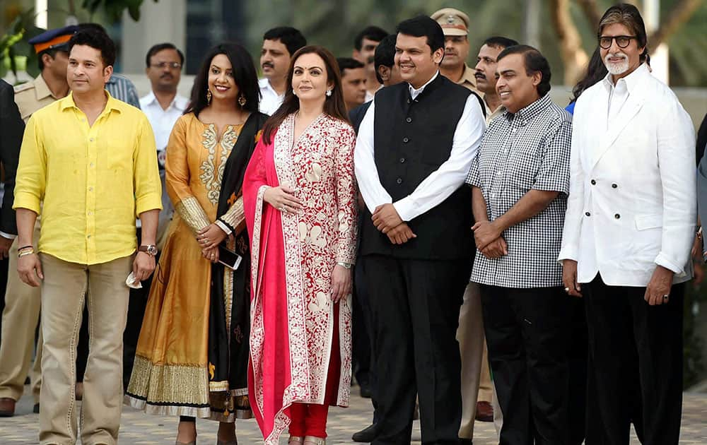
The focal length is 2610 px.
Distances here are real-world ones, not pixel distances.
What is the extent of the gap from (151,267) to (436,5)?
2529 inches

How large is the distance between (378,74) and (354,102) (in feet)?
6.89

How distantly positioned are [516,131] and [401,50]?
0.79 metres

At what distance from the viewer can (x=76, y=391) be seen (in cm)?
1630

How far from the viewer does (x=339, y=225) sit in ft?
41.8

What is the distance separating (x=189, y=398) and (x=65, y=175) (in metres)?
1.33

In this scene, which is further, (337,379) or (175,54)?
(175,54)

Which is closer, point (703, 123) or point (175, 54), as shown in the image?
point (703, 123)

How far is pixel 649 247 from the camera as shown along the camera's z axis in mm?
11234

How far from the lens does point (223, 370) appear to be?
12914 millimetres

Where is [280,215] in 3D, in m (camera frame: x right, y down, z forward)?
(-0.36, -0.03, 12.66)

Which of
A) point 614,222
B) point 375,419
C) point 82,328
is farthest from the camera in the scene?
point 82,328

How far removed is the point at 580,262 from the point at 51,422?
8.78 feet

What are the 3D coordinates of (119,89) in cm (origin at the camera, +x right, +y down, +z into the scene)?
(-147, -84, 1637)

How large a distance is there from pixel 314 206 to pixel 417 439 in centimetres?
190

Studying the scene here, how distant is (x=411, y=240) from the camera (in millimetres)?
12375

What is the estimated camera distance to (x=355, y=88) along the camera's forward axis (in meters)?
17.2

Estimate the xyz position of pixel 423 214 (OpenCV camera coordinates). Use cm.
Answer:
(33, -4, 1239)

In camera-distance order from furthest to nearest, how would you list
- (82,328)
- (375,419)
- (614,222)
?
1. (82,328)
2. (375,419)
3. (614,222)

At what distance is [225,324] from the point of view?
13000 mm

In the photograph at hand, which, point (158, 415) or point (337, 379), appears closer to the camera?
point (337, 379)

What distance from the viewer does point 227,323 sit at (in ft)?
42.7

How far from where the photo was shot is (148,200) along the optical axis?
41.7 ft
